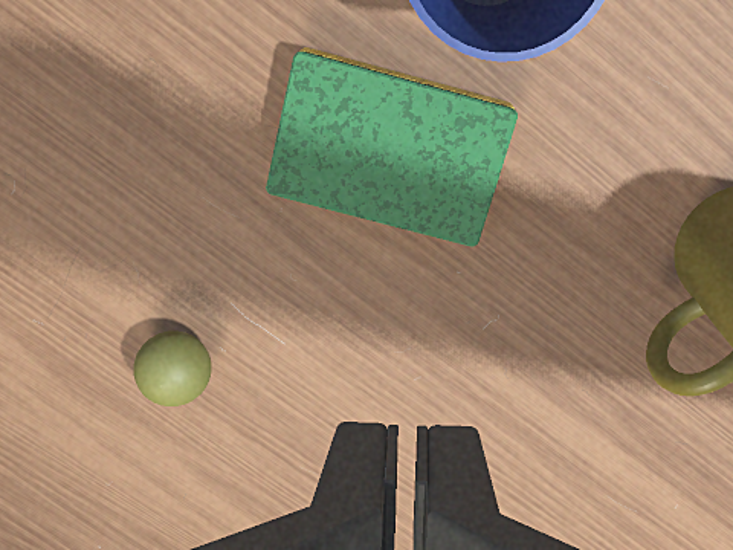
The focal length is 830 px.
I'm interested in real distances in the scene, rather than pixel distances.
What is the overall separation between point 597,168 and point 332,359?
17.3cm

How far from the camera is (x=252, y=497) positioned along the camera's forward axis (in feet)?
1.609

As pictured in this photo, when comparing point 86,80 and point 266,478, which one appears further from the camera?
point 266,478

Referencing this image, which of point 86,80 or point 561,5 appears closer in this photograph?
point 561,5

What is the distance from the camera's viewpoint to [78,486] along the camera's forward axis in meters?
0.496

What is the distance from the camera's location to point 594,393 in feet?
1.482

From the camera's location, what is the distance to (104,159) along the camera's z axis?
42.4cm

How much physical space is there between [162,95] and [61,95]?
0.165 feet

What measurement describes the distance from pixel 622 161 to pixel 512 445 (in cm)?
17.0

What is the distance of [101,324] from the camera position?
45.7cm

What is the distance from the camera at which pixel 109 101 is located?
41.3 cm

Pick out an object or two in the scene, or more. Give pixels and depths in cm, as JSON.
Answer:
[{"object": "ball", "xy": [173, 368], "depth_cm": 42.2}, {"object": "sponge", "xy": [390, 147], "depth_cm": 38.7}]

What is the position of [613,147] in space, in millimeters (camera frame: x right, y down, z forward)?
(122, -63, 404)

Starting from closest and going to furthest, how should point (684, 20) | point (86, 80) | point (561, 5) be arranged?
point (561, 5) < point (684, 20) < point (86, 80)

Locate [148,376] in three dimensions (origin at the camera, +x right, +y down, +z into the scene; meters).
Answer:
(-0.110, 0.051, 0.423)

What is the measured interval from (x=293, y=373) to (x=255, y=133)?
0.439 feet

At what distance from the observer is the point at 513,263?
42.9 centimetres

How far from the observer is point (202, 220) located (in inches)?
17.01
